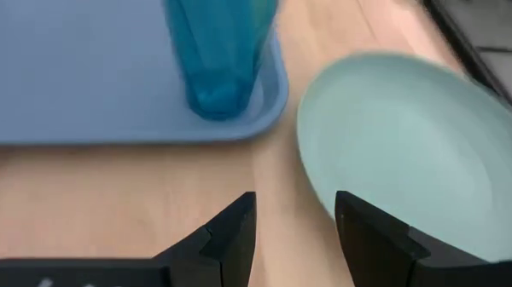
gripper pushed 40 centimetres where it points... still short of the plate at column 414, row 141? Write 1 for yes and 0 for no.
0

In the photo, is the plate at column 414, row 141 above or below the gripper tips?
above

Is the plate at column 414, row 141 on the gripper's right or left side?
right

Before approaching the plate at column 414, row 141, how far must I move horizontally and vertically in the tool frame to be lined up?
right: 13.6 centimetres / down: 2.9 centimetres

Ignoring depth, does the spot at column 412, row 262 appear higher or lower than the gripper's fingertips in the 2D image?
lower

